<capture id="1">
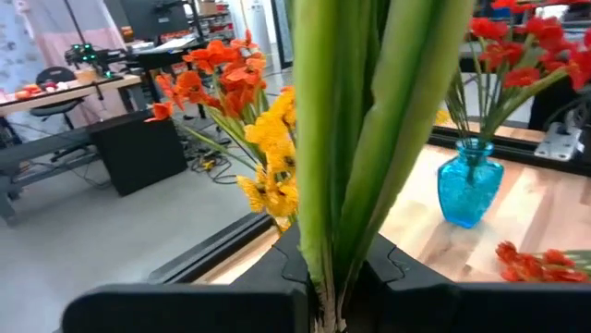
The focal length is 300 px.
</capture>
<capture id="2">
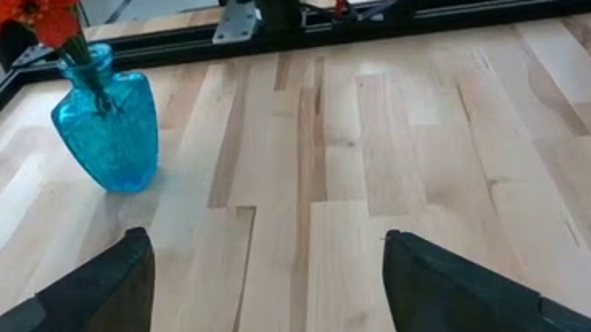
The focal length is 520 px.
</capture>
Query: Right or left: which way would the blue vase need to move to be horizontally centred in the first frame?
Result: left
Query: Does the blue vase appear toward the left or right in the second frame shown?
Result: left
